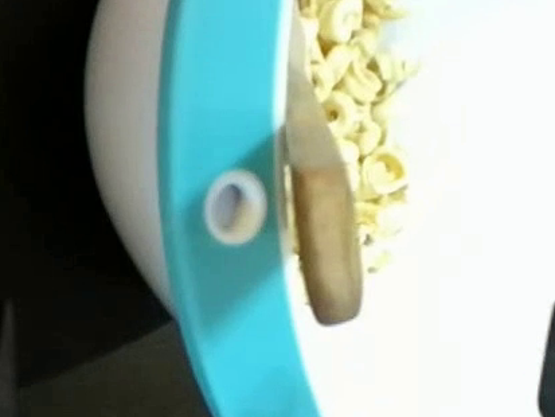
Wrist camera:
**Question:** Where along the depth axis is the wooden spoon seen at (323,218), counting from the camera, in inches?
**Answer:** About 5.8 inches

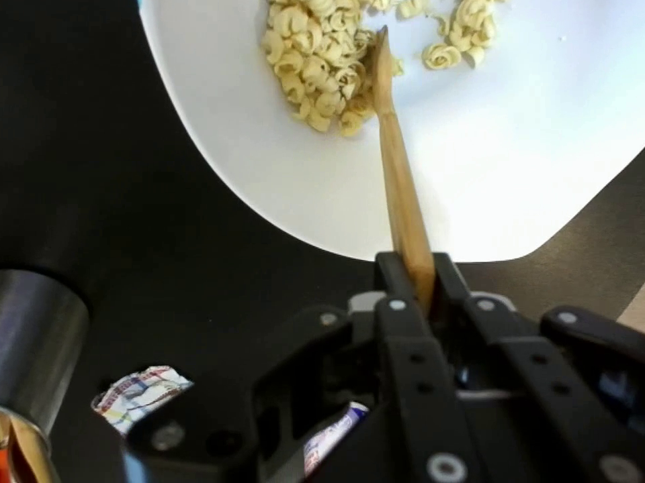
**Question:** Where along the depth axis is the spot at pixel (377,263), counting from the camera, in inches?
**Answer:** About 6.3 inches

